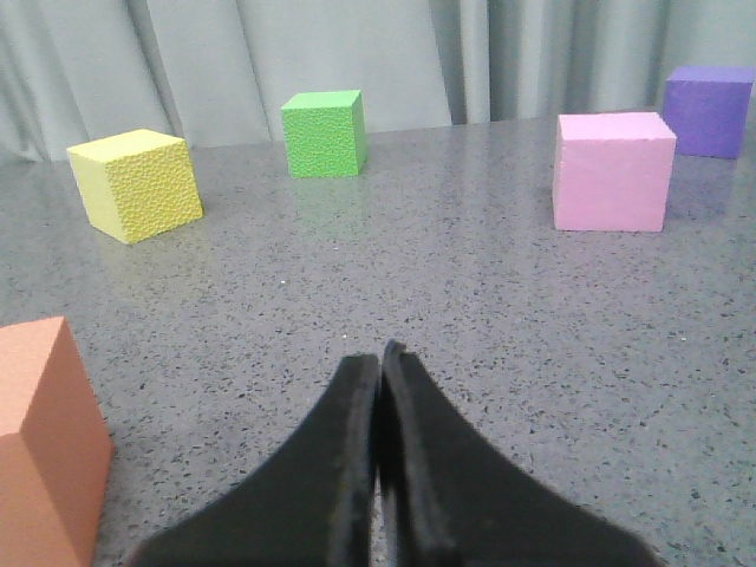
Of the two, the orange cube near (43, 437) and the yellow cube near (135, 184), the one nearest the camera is the orange cube.
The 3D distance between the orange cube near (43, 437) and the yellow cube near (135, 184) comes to 26 cm.
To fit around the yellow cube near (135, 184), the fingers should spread 8 cm.
